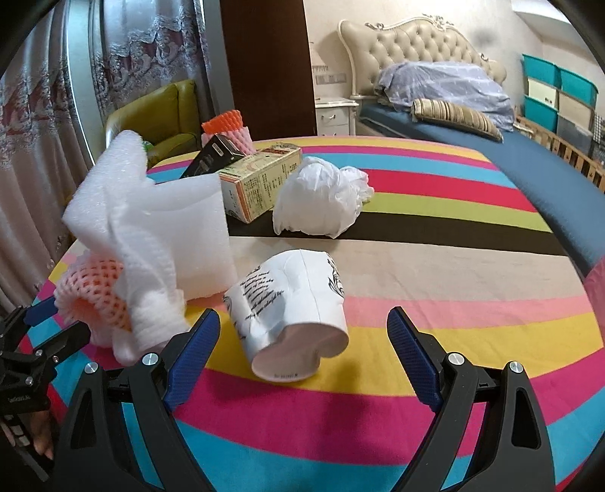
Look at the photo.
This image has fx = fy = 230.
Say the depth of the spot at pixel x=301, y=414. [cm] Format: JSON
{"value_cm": 10.5}
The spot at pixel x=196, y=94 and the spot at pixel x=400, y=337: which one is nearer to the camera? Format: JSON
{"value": "spot at pixel x=400, y=337"}
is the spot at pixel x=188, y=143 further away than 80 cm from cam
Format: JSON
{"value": true}
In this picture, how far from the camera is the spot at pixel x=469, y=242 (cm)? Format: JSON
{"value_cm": 18.4}
